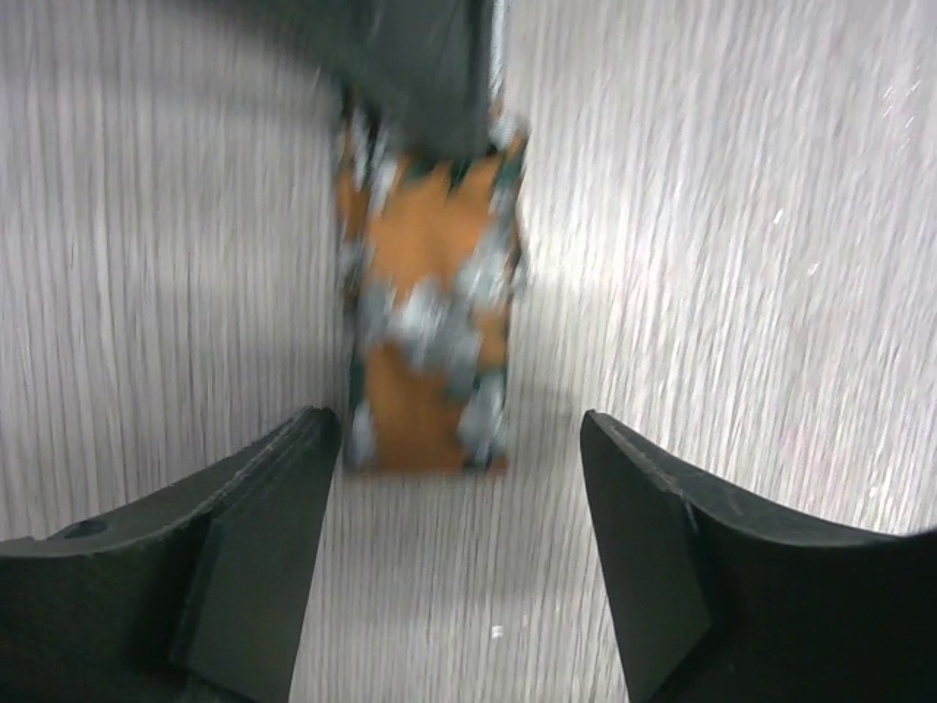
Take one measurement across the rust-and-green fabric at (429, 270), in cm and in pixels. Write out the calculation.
Physical size: about 6.8 cm
Edge pixels: (428, 472), (431, 159)
Size in pixels = sqrt((431 - 428)^2 + (472 - 159)^2) = 313 px
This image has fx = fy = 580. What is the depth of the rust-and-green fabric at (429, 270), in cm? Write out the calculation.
Depth = focal length * physical size / size in pixels = 580 * 6.8 / 313 = 12.6 cm
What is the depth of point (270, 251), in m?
0.143
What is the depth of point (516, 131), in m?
0.128
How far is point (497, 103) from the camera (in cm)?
14.2
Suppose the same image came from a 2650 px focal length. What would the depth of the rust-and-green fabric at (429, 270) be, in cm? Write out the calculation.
Depth = focal length * physical size / size in pixels = 2650 * 6.8 / 313 = 57.6 cm
